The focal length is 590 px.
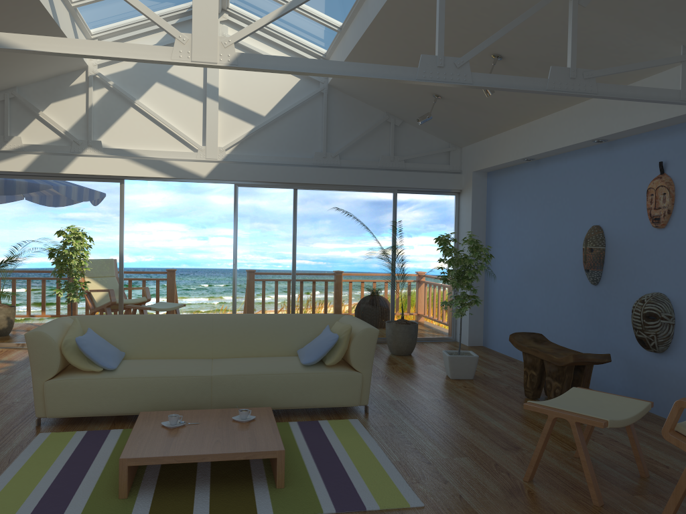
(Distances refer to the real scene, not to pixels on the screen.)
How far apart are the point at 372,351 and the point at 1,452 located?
2.45 metres

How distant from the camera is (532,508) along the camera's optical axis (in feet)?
9.47

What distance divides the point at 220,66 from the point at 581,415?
8.71ft

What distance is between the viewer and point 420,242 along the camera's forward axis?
778cm

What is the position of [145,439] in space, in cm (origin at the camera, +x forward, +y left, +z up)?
(314, 104, -96)

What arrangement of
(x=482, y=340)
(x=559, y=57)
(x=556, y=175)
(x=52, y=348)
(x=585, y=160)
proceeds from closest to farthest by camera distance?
1. (x=52, y=348)
2. (x=559, y=57)
3. (x=585, y=160)
4. (x=556, y=175)
5. (x=482, y=340)

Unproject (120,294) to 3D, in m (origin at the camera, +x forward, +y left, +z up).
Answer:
(7.02, 2.63, -0.45)

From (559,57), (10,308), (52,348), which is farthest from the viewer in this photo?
(10,308)

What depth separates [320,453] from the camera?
11.6 ft

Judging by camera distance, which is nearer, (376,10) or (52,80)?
(376,10)

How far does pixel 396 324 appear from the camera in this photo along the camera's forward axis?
6703mm

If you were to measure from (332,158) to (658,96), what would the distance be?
4.19 m

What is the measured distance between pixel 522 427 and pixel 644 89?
241cm

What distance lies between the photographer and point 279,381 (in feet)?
13.9

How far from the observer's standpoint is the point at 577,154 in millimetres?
5623

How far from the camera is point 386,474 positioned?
10.7 ft

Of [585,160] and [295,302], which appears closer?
[585,160]

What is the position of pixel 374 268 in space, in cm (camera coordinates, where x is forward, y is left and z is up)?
(761, -41, -14)

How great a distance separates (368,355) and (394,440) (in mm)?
732

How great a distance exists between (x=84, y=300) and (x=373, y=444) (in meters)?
4.61

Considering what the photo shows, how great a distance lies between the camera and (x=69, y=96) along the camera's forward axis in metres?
6.84

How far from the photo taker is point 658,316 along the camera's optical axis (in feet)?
14.4

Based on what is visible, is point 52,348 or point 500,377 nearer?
point 52,348
